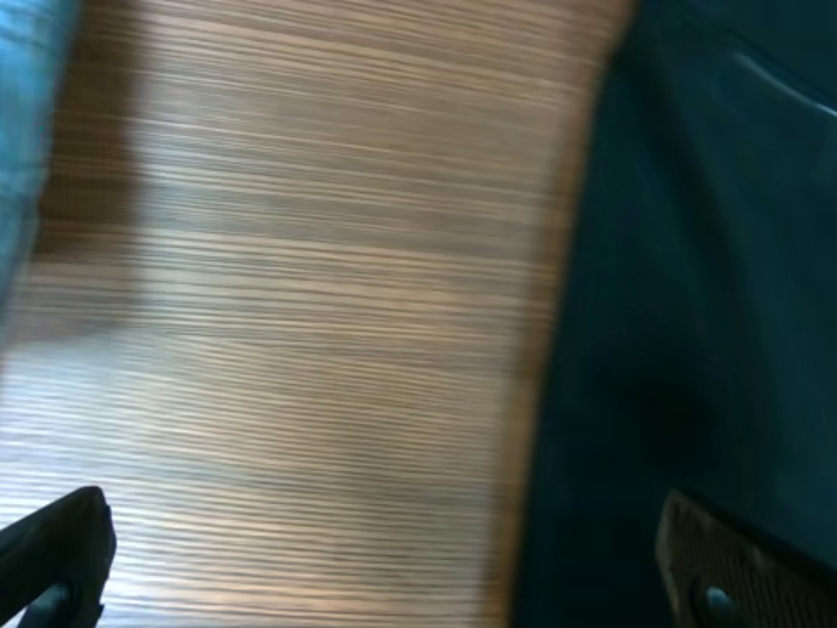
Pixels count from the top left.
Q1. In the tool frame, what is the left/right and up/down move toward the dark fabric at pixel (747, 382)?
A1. right 14.9 cm, down 5.5 cm

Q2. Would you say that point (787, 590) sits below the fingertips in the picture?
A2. yes

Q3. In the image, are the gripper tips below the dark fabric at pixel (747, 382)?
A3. yes

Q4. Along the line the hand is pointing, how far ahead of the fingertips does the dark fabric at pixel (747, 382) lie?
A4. 12.7 cm

